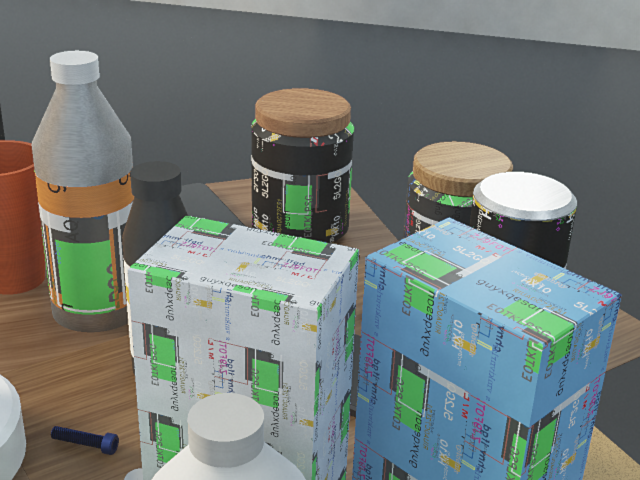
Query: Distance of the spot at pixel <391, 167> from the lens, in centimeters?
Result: About 277.5 centimeters.
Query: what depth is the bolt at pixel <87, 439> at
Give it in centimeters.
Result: About 55.7 centimeters.
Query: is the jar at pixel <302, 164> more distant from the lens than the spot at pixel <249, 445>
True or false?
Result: True.
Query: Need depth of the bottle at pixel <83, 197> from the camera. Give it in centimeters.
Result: About 62.1 centimeters.
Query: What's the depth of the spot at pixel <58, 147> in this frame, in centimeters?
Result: About 60.9 centimeters.
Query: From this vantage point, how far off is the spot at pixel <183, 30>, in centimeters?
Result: About 395.5 centimeters.
